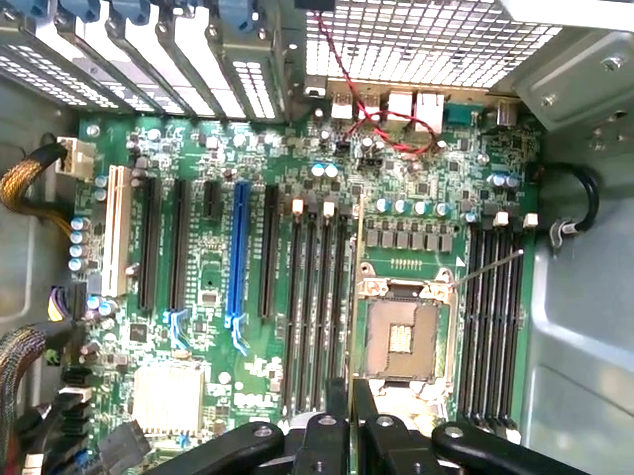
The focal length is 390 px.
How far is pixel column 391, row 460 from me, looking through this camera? 0.081 metres
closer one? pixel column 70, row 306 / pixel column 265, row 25 Pixel column 265, row 25
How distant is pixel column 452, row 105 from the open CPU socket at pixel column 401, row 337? 0.163 metres
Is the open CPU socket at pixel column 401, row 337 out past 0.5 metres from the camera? Nope
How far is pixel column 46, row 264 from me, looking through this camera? 0.251 metres
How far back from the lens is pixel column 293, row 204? 0.253 metres
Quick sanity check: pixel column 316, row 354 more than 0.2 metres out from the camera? Yep
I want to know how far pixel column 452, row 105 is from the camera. 0.259 metres
